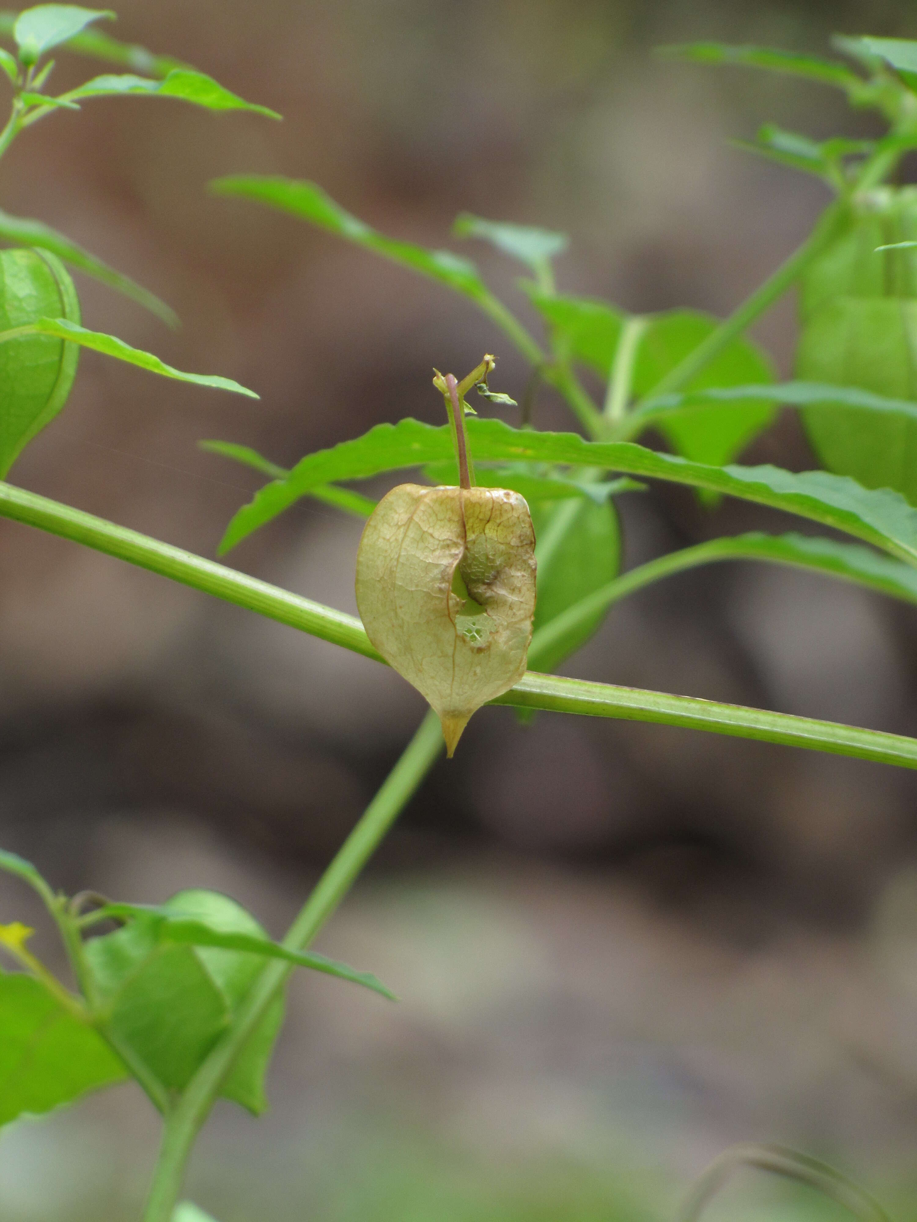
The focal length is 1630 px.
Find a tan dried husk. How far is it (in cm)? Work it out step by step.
Position in the image: (436, 592)
Endpoints: (438, 489), (450, 755)
Size in pixels = √((450 − 438)² + (755 − 489)²) = 266 px
Real size ≈ 2.9 cm
Depth = focal length × real size ÷ size in pixels = 1630 × 2.9 ÷ 266 = 17.8 cm
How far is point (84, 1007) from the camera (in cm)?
22.5
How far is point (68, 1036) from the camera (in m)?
0.23
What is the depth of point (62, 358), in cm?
19.9
